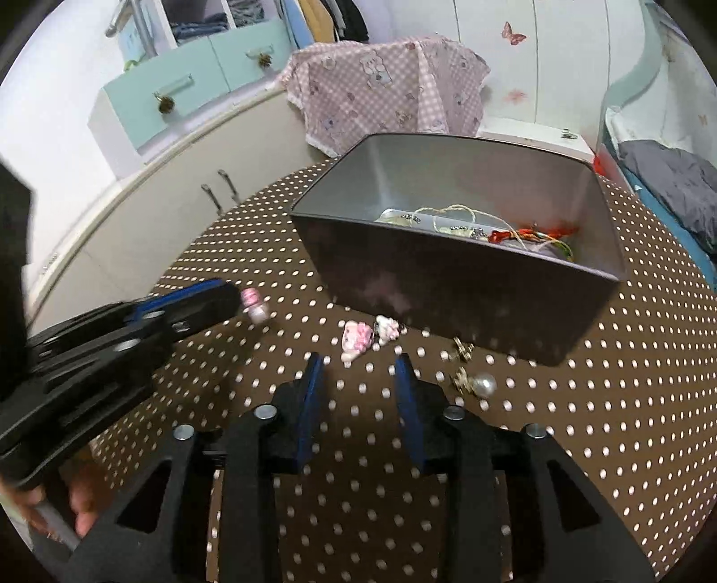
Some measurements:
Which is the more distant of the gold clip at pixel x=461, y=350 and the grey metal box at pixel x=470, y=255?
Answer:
the gold clip
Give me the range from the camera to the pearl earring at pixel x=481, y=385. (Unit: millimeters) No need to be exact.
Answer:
approximately 110mm
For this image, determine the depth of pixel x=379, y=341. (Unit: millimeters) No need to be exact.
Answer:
approximately 142mm
